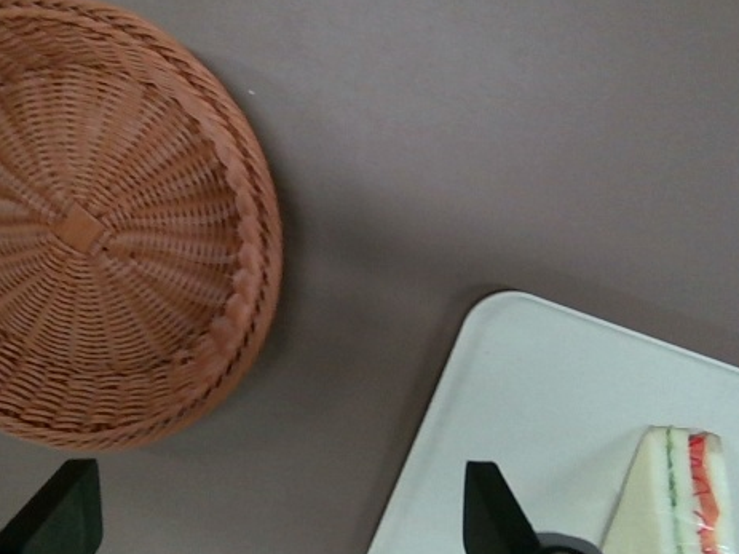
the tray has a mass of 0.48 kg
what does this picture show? it's a view from above of an empty wicker basket and a white tray holding a wrapped sandwich, with gripper fingers at the bottom.
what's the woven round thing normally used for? it's normally used for holding or serving things like bread or fruit.
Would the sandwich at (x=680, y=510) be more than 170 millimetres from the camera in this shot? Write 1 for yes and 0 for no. 1
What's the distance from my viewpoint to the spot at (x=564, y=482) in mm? 461 millimetres
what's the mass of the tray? 0.48 kg
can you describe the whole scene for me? a round woven basket, brownish orange and empty, sits on a plain grey surface at the left. at the lower right there's a white tray with a wrapped sandwich on it. two dark gripper fingers poke in from the bottom edge.
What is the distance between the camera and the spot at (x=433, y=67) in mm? 397 millimetres
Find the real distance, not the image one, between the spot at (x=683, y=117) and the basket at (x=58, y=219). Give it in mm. 420 millimetres
